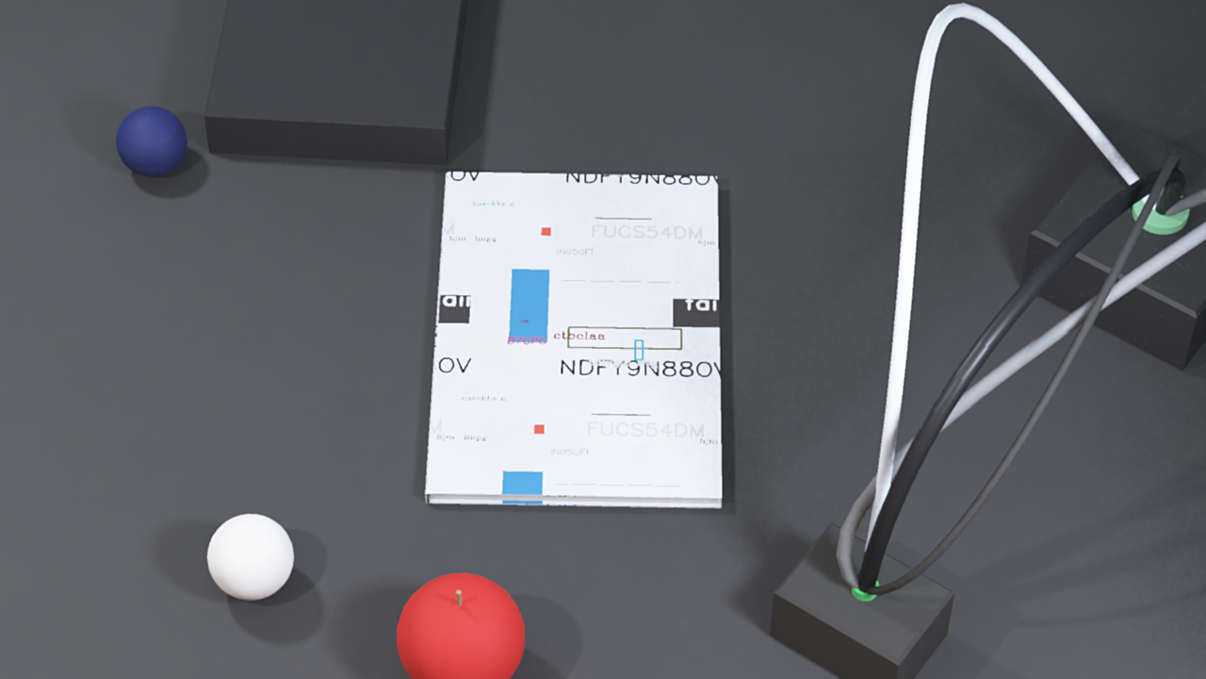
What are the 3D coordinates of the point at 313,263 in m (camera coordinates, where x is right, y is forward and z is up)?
(-0.160, 1.603, 0.042)

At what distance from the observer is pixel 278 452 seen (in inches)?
59.87

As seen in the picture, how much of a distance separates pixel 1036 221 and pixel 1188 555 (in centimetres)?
23.4

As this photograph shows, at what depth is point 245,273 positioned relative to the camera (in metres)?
1.598

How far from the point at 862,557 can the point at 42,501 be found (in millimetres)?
423

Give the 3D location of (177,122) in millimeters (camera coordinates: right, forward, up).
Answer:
(-238, 1625, 122)

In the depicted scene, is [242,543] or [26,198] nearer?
[242,543]

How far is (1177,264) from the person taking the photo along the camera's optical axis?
154.4 cm

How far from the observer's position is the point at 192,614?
1.456 metres

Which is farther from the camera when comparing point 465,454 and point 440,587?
point 465,454

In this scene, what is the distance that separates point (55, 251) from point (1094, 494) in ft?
1.908

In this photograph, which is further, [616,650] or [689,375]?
[689,375]

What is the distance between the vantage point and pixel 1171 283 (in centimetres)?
153.6

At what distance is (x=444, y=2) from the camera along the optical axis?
1.688 metres

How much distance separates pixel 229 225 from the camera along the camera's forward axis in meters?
1.620

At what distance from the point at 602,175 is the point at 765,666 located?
1.080ft

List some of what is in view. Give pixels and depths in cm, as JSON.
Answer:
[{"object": "ball", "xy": [250, 556], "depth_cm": 143.1}]

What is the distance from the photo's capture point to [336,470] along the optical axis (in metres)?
1.514
